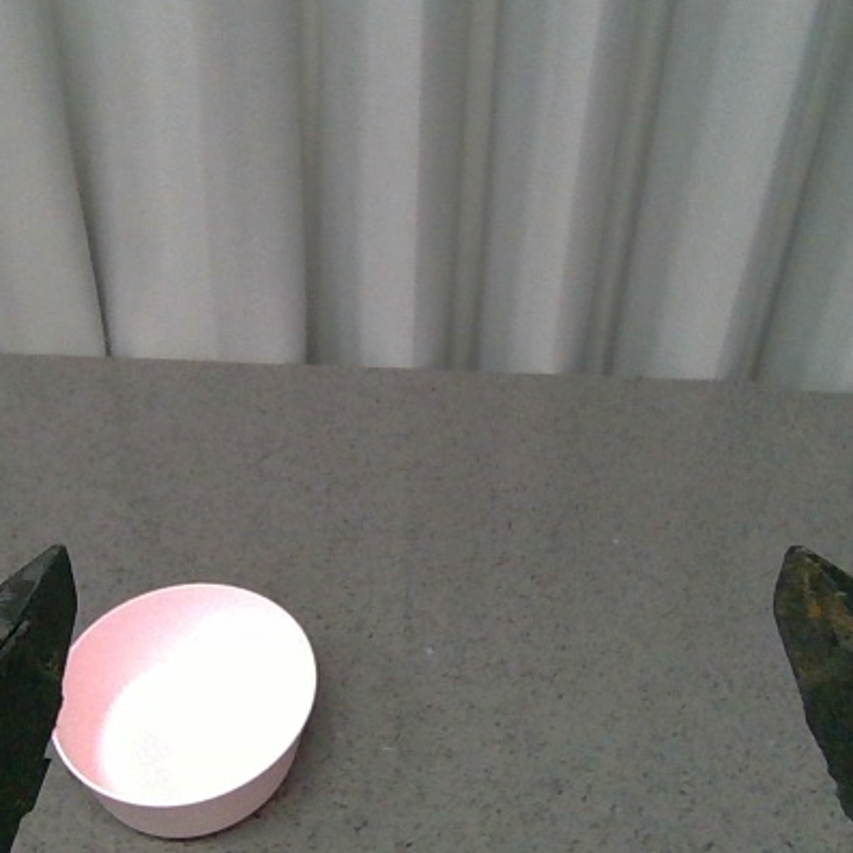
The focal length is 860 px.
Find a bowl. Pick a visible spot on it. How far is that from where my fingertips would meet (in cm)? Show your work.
Where the fingertips would meet: pixel (405, 568), depth ≈ 10.0 cm
Bowl: pixel (192, 686), depth ≈ 44.1 cm
Forward = object depth - fingertip depth = 44.1 - 10.0 = 34.1 cm
Right of the fingertips ≈ -8.3 cm
Down from the fingertips ≈ 13.8 cm
Straight-line distance = √(forward² + right² + down²) = √(34.1² + (-8.3)² + 13.8²) = 37.7 cm
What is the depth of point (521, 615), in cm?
48.3
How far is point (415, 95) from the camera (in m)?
0.614
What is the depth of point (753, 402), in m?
0.679
